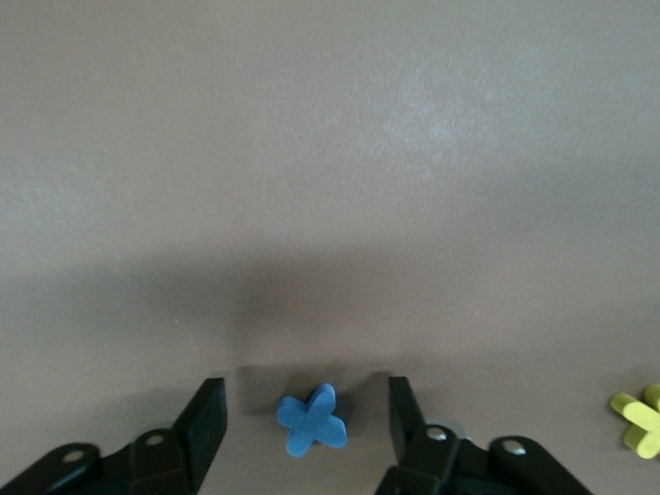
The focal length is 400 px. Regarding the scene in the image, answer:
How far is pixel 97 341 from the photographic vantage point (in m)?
0.159

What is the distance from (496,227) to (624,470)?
0.378 ft

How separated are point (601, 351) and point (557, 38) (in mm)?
121

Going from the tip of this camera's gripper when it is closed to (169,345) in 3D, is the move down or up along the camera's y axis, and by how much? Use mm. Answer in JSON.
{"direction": "up", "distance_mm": 21}

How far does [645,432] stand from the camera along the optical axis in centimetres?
15.4

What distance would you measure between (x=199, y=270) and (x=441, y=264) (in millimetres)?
94

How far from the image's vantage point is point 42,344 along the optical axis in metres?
0.160

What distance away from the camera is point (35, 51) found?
0.483ft

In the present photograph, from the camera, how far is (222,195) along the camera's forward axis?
15.2 centimetres

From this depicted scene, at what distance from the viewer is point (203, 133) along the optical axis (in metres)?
0.150

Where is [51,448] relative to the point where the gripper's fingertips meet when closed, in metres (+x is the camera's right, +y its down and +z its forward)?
(-0.106, 0.023, 0.000)

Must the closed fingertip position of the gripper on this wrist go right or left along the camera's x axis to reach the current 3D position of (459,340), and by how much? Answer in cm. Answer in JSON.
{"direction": "right", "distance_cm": 6.1}

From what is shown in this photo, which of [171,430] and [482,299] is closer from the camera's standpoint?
[171,430]

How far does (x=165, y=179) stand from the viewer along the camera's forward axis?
0.152 metres

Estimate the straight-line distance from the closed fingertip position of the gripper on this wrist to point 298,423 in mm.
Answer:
14

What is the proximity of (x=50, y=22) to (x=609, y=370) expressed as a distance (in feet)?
0.830

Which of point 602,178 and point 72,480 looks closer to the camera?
point 72,480

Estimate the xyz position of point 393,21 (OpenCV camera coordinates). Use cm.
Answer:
(2.2, -8.3, 14.5)

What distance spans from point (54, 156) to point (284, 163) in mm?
88

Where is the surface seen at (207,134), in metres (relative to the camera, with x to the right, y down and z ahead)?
(-0.047, -0.043, 0.150)

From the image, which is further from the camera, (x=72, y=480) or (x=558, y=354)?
(x=558, y=354)

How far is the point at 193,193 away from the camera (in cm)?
15.2

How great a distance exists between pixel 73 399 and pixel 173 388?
42 mm

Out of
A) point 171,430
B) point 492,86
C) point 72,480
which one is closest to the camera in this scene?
point 72,480

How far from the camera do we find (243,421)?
0.533 ft

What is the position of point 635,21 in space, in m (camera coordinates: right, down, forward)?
(0.110, -0.082, 0.144)

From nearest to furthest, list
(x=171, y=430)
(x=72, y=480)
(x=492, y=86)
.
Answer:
(x=72, y=480), (x=171, y=430), (x=492, y=86)
